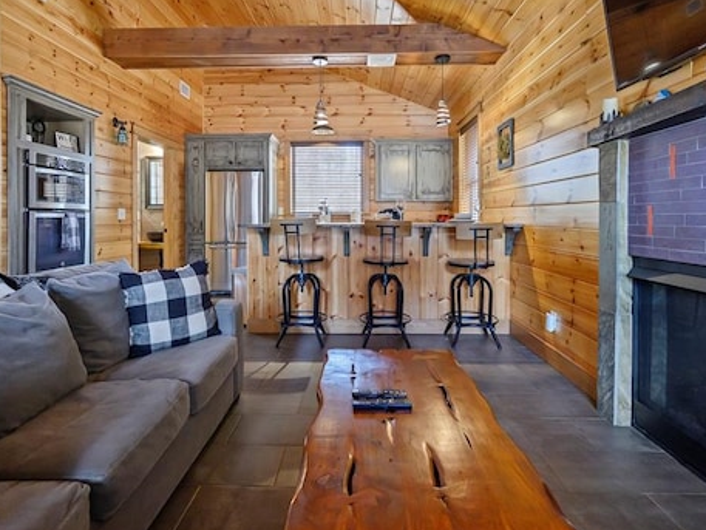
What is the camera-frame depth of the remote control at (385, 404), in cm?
162.2
